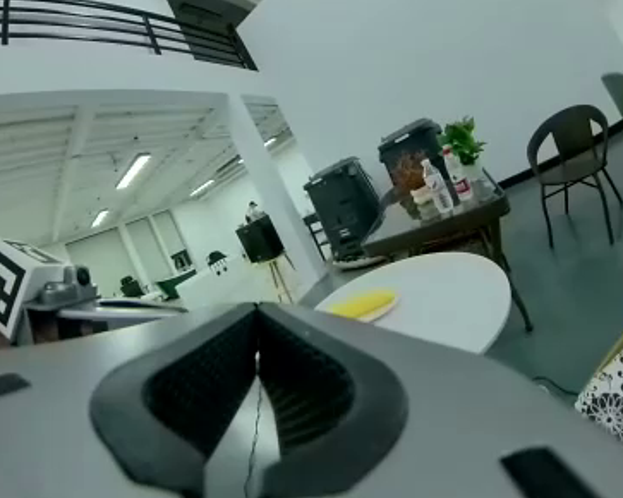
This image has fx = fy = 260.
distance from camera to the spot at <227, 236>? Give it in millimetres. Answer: 6360
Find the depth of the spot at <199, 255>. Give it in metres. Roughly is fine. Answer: 5.96
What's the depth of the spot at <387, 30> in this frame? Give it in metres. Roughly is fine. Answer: 2.16
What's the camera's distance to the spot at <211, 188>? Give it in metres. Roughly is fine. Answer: 5.94
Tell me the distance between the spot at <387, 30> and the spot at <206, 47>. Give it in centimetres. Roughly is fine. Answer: 221
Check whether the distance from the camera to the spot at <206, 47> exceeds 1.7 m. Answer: Yes
